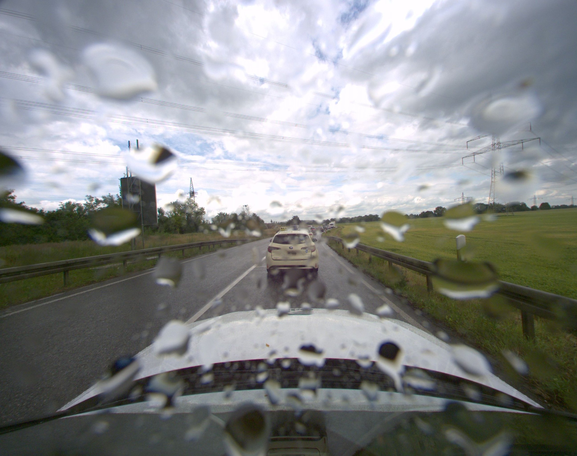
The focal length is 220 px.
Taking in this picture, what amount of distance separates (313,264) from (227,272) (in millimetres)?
3253

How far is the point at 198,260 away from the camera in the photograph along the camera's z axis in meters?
10.6

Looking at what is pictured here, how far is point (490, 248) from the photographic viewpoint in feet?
55.3

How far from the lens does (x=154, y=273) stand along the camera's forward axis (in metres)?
7.72

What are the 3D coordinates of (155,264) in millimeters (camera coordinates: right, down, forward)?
(-6012, 1618, 9473)

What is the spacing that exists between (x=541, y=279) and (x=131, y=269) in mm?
16111

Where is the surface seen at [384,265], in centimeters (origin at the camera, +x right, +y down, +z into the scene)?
(325, 135, 767)

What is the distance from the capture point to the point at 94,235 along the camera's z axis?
1339 inches

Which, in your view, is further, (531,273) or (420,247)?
(420,247)

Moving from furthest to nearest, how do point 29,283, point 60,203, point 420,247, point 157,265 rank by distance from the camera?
point 60,203, point 420,247, point 157,265, point 29,283

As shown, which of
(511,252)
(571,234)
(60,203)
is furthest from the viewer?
(60,203)

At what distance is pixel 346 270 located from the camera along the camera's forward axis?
7.72 m

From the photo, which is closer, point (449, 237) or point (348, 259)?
point (348, 259)

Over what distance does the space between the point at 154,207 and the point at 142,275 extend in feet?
16.1

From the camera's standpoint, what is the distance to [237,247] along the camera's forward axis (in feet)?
59.5

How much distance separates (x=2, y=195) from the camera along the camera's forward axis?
404 inches

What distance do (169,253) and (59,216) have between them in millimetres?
44989

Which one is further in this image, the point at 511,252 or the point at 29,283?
the point at 511,252

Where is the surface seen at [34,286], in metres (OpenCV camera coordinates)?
(-7.61, 1.75, 6.37)

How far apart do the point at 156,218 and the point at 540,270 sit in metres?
18.6

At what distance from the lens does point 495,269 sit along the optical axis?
10.2 meters

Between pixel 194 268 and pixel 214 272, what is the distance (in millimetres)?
1173

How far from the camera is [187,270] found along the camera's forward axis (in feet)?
26.6
